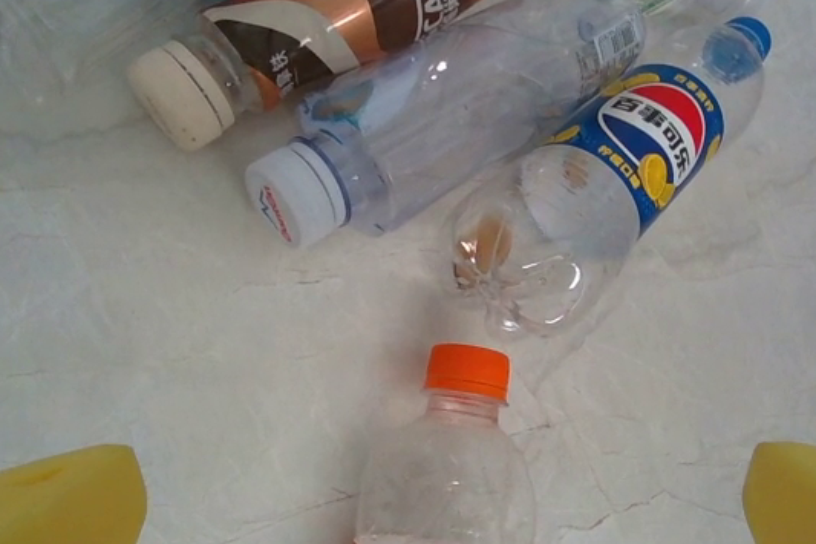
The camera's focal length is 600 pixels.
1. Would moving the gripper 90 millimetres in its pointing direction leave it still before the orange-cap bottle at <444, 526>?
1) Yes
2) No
2
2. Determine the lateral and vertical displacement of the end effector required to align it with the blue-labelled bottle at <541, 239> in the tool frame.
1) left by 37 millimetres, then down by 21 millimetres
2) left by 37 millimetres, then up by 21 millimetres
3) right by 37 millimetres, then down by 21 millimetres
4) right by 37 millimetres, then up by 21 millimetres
3
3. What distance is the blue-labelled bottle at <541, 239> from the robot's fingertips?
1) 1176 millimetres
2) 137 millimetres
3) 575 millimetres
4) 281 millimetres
2
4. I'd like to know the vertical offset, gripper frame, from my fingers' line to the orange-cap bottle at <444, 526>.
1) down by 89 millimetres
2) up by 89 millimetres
1
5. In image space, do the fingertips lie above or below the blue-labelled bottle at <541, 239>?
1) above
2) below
2
